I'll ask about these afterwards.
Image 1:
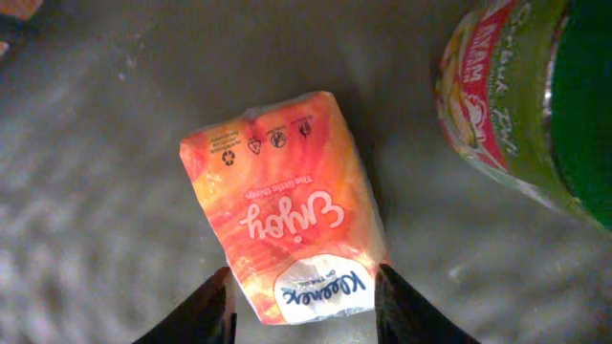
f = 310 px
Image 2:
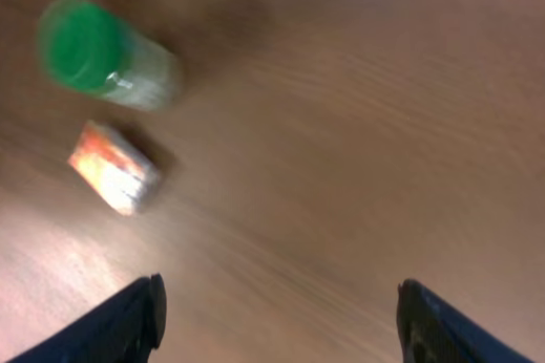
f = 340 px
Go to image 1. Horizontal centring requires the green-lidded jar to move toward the left.
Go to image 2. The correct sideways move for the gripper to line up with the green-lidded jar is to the left.
